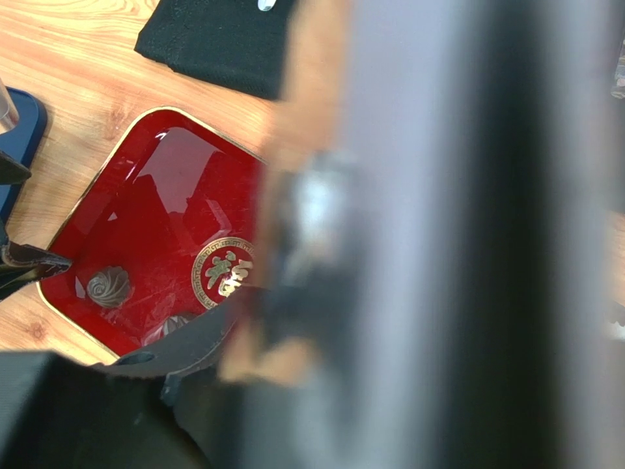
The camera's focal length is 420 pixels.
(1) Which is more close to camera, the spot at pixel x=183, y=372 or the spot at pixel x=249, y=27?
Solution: spot at pixel x=183, y=372
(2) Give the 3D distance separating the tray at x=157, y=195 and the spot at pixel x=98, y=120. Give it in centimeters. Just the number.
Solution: 8.5
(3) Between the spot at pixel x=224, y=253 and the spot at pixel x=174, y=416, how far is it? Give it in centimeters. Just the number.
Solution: 25.6
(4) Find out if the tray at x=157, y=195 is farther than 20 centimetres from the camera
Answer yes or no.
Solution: Yes
